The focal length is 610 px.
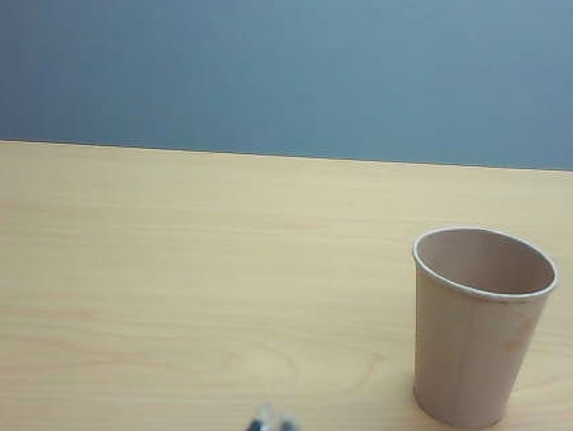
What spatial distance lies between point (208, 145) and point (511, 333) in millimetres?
513

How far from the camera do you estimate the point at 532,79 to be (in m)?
0.690

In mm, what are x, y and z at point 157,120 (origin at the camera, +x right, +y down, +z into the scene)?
(-153, -114, 738)

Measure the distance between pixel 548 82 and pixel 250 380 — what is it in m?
0.523

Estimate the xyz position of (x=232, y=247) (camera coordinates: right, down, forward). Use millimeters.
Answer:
(-45, 27, 523)

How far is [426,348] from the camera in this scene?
33.0 cm

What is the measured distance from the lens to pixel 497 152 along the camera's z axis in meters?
0.727

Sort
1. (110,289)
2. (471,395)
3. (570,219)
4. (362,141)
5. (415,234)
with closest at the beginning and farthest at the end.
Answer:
(471,395) < (110,289) < (415,234) < (570,219) < (362,141)

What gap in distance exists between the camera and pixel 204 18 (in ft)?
2.249

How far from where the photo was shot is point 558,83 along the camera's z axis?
690 mm

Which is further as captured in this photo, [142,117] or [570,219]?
[142,117]

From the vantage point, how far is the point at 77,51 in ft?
2.331

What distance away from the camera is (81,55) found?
712 millimetres

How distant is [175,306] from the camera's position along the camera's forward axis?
0.440m

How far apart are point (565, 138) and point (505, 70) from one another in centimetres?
11.7

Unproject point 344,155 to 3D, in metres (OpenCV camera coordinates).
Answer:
(0.071, -0.074, 0.741)

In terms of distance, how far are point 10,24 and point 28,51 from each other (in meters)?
0.033

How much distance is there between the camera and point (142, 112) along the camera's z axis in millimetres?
735

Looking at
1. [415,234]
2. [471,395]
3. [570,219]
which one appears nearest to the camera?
[471,395]

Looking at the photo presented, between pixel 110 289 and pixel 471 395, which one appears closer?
pixel 471 395

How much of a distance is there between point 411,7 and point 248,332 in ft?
1.415

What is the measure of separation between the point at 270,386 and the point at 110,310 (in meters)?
0.136

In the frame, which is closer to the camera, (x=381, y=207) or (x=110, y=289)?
(x=110, y=289)
